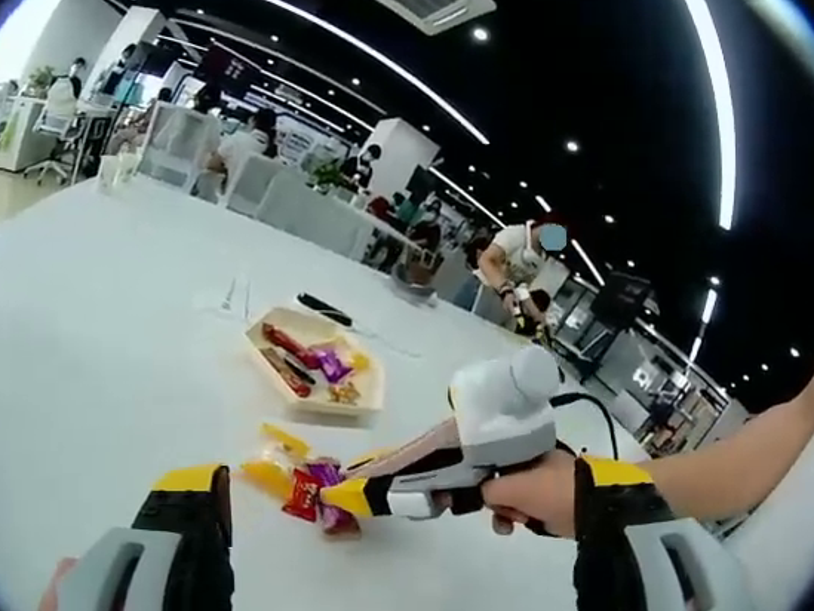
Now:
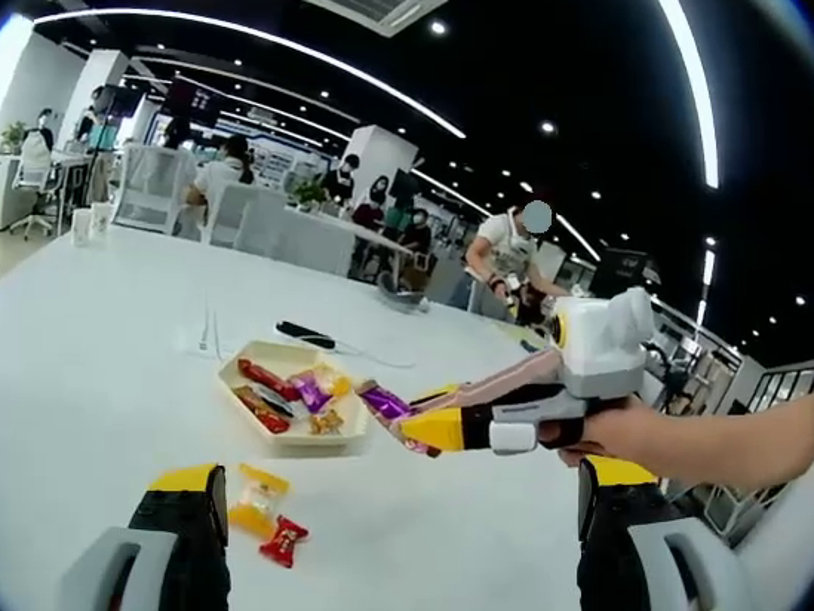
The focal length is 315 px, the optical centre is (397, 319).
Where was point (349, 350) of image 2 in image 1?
[364, 331]
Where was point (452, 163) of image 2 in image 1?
[471, 167]
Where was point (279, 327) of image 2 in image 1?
[300, 298]
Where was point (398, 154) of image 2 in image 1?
[419, 151]
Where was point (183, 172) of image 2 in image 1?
[208, 138]
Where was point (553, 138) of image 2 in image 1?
[575, 156]
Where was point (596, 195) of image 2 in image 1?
[609, 218]
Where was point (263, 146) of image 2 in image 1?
[285, 123]
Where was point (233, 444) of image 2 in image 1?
[256, 404]
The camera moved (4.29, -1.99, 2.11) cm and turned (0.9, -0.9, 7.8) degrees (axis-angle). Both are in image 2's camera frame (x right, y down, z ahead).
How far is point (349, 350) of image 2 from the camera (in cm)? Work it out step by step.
Same point in image 1: (364, 331)
Lens distortion: small
Corrected for the turn = (364, 331) rotated by (-0.9, 0.9, -7.8) degrees = (371, 340)
Disparity in x = 371 − 349 = 22 px
Pixels from centre = 371 − 397 = -26 px
Depth = (focal length × move right − pixels from centre × move ahead) ÷ disparity = (315 × 4.29 − (-26) × 2.11) ÷ 22 = (1351.35 − (-54.86)) ÷ 22 = 1406.21 ÷ 22 = 63.9 cm
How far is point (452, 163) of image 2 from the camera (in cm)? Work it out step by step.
Same point in image 1: (471, 167)
Lens distortion: too large to triangulate
Estimated depth ≈ 528.3 cm
